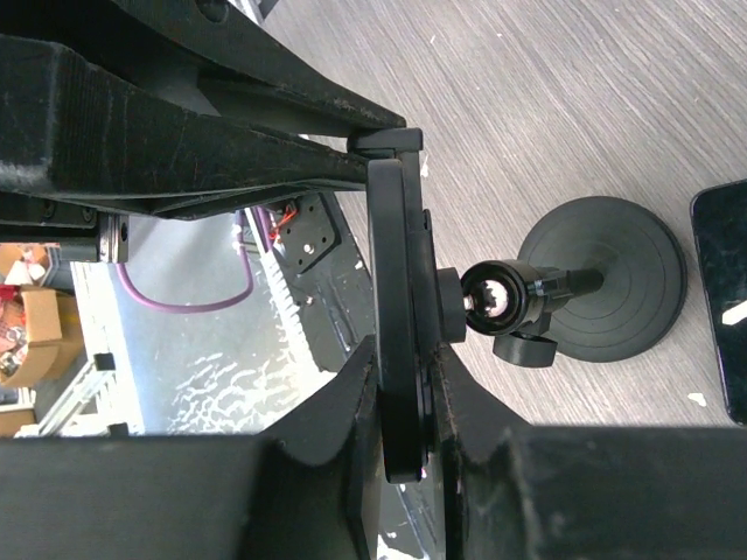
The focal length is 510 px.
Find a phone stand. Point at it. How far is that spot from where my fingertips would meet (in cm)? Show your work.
Where the fingertips would meet: pixel (407, 347), depth ≈ 14.9 cm
Phone stand: pixel (593, 291), depth ≈ 33.2 cm
Forward = object depth − fingertip depth = 33.2 − 14.9 = 18.3 cm
Right of the fingertips ≈ 11.9 cm
Down from the fingertips ≈ -1.5 cm
Straight-line distance = √(forward² + right² + down²) = √(18.3² + 11.9² + (-1.5)²) = 21.9 cm
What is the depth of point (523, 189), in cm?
39.7
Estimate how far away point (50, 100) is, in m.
0.074
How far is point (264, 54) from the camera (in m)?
0.123
